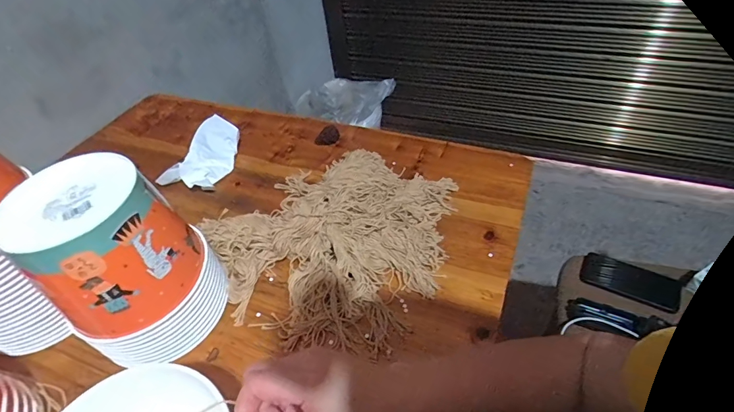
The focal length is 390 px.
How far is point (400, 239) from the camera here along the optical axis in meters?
0.534

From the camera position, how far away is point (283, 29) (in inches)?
55.10

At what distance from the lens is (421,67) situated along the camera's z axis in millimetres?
1655

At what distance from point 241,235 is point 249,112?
1.190 feet

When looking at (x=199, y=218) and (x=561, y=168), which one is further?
(x=561, y=168)

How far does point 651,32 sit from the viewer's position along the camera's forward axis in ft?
1.007

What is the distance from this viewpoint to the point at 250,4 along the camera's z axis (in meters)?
1.201

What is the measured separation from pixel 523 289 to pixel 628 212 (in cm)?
57.3

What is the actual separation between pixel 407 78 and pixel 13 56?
1348 mm

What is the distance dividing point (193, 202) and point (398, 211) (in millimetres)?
341

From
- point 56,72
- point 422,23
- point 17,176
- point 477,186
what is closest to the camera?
point 17,176

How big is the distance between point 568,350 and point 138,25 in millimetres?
1027

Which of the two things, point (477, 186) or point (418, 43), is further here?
point (418, 43)

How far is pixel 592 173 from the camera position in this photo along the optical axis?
5.134ft

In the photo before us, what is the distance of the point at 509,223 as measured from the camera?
0.562 m

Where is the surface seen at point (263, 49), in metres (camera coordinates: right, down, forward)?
(-0.331, -0.502, 1.257)

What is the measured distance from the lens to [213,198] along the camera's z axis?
65.5 cm

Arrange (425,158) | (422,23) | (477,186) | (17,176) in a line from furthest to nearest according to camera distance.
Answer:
(422,23) > (425,158) > (477,186) > (17,176)

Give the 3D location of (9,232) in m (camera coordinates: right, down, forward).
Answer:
(-0.327, 0.024, 0.361)

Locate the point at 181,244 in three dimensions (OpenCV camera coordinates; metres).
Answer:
(-0.205, 0.043, 0.435)

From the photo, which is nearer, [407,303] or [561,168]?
[407,303]

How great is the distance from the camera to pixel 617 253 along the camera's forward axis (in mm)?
1348

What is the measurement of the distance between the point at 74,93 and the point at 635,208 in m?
1.727
